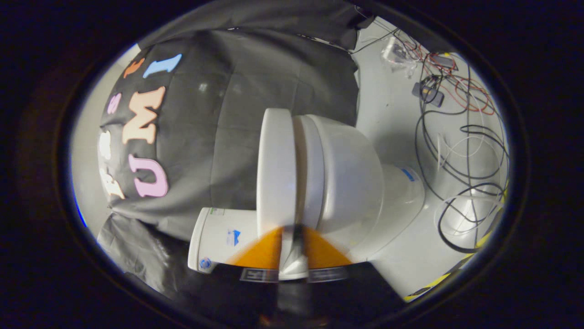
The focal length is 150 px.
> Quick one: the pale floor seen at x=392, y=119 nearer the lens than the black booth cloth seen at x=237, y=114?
yes
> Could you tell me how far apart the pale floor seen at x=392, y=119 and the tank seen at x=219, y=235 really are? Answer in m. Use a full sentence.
In the real scene, the pale floor seen at x=392, y=119 and the tank seen at x=219, y=235 are separated by 0.815 m, point to point.
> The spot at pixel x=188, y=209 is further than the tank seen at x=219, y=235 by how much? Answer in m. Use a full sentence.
Behind the tank seen at x=219, y=235, at a greater camera distance, sits the spot at pixel x=188, y=209, by 0.261 m.
